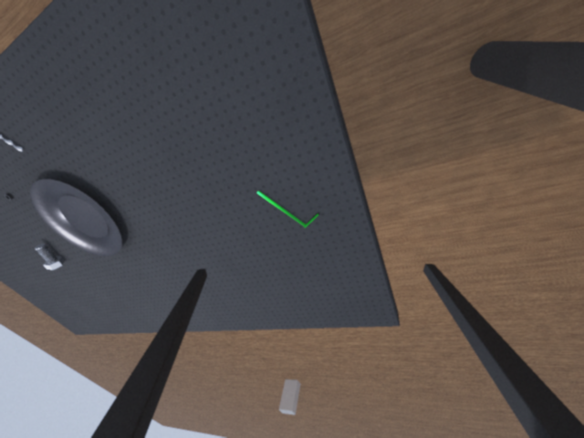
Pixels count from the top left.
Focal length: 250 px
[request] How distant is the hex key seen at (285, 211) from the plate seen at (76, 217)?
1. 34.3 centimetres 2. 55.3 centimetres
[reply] 1. 34.3 centimetres
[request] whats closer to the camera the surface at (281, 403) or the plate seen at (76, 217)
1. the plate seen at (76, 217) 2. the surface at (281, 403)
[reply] 1. the plate seen at (76, 217)
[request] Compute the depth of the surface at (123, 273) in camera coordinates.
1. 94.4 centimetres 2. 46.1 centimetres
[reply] 2. 46.1 centimetres
